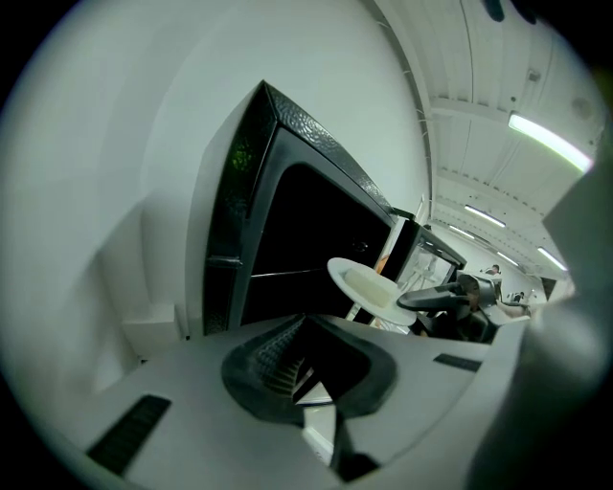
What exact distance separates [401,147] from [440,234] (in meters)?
4.130

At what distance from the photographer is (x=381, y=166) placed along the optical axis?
104.4 centimetres

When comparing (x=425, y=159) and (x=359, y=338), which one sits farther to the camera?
(x=425, y=159)

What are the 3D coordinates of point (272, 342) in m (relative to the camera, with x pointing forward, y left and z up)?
(0.068, 0.019, -0.053)

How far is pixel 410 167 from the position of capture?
58.78 inches

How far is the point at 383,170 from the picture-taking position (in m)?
1.095

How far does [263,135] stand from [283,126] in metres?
0.014

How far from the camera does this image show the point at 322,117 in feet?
1.823

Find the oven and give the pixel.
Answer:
(306, 221)

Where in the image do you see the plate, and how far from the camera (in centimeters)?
(369, 288), 15.8 centimeters

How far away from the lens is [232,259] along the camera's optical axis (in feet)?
0.285

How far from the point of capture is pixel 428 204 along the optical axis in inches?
133.34

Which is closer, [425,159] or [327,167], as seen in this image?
[327,167]

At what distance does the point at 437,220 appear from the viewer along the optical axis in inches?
153.73

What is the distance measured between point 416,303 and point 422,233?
19.2 centimetres

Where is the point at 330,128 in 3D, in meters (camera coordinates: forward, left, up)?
(0.615, -0.121, 0.591)

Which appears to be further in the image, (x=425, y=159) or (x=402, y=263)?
(x=425, y=159)

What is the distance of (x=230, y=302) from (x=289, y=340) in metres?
0.052

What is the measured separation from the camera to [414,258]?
1.114 ft
